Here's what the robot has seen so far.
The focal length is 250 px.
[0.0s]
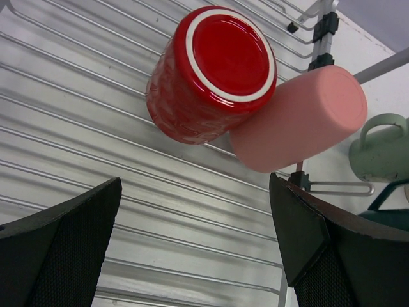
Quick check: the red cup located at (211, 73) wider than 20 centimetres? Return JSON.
{"estimate": false}
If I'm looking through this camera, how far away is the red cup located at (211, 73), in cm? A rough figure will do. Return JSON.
{"estimate_cm": 16}
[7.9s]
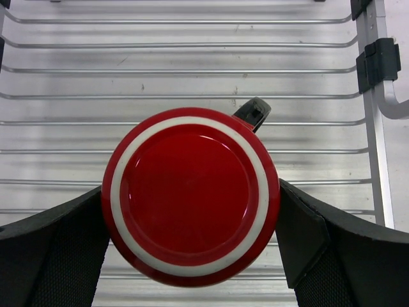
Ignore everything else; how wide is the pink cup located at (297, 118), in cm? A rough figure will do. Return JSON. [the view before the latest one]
{"estimate_cm": 6}
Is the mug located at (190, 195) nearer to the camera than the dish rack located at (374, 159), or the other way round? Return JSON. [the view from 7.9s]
{"estimate": "mug"}
